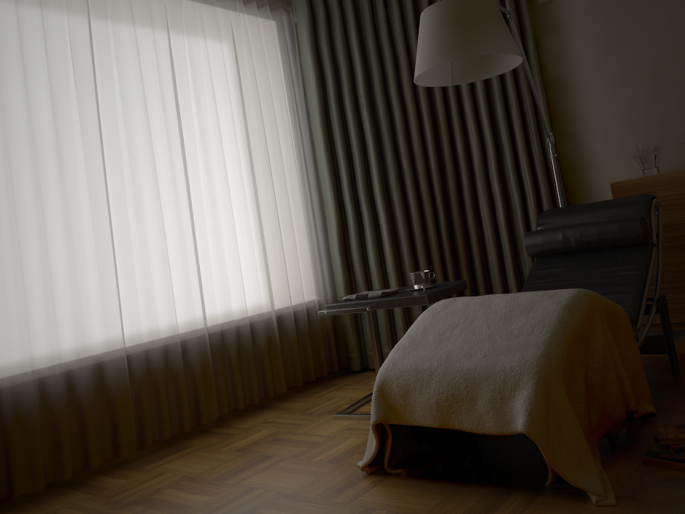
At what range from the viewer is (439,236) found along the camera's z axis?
4046 millimetres

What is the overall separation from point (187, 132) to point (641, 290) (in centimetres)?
226

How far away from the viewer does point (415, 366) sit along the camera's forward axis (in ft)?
6.99

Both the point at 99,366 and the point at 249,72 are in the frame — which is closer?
the point at 99,366

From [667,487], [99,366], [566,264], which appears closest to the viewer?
[667,487]

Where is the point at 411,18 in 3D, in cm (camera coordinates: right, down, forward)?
(44, -150, 395)

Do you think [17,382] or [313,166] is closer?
[17,382]

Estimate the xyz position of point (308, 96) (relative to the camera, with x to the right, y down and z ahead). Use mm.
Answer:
(-215, -1000, 3960)

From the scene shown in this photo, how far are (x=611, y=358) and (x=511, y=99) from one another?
2.32 metres

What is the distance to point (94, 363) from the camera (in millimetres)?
2796

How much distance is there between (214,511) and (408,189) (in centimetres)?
232

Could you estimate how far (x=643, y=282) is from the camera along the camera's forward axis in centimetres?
277

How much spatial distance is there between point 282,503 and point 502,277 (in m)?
2.37

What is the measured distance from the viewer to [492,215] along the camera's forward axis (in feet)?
13.4

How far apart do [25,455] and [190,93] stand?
1.81 m

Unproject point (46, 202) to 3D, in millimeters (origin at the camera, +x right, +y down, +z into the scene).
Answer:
(-1232, -227, 2683)

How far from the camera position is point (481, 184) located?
4051 millimetres

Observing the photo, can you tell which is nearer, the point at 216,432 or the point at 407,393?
the point at 407,393

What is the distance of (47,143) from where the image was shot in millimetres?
2707

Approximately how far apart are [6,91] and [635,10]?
3520 millimetres

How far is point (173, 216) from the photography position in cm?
315

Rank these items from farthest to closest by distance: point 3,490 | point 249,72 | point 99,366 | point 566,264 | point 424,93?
1. point 424,93
2. point 249,72
3. point 566,264
4. point 99,366
5. point 3,490

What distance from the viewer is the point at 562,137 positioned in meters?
4.22
